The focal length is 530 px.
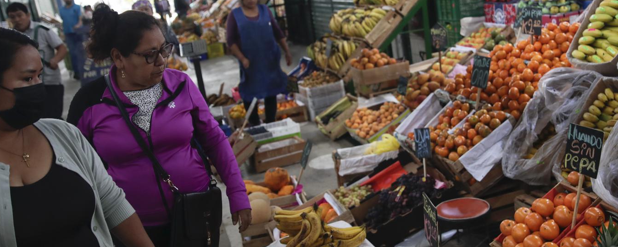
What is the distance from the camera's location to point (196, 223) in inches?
85.1

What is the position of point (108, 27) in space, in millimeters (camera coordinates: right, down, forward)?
(-744, -360, 2060)

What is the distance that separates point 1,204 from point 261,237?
2.56m

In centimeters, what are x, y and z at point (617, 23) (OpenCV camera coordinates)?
(212, -69, 345)

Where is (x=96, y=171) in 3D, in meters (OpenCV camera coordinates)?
(-0.67, 0.15, 1.76)

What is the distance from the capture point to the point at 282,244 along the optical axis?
3057 mm

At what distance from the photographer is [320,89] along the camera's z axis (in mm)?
7104

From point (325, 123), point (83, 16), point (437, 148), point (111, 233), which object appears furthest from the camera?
point (83, 16)

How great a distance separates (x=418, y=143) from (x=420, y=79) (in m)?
1.84

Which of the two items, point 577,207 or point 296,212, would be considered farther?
point 296,212

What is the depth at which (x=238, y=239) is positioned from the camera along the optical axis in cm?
413

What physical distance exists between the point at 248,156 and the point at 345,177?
1396 mm

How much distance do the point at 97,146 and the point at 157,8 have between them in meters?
17.5

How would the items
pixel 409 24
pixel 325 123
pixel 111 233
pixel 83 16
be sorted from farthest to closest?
pixel 83 16
pixel 409 24
pixel 325 123
pixel 111 233

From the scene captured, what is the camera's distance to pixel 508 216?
3491 mm

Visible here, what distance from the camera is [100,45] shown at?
6.85 feet

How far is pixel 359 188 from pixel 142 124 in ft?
6.94

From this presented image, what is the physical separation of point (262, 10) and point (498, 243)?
3744 millimetres

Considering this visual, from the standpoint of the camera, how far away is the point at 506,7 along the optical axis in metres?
6.23

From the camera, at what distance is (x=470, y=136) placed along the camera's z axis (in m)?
3.62

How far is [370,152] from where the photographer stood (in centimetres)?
442

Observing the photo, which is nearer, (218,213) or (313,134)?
(218,213)

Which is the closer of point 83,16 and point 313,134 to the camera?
point 313,134
